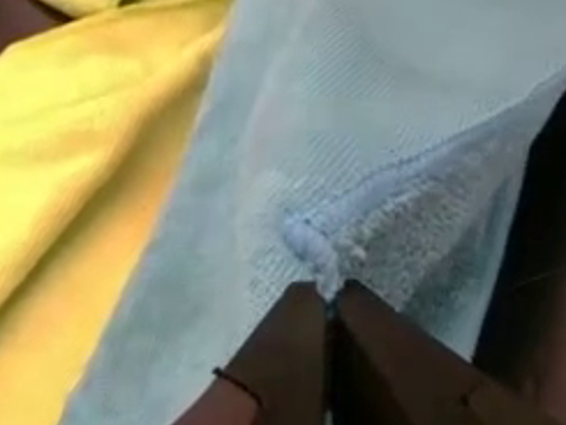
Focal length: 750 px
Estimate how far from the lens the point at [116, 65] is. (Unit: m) ~0.328 metres
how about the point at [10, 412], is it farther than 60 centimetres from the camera no
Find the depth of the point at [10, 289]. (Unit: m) ~0.275 metres
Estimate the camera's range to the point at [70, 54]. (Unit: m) ~0.345 metres
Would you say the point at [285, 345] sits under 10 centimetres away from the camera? yes
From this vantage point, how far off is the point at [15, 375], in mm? ~254 millimetres
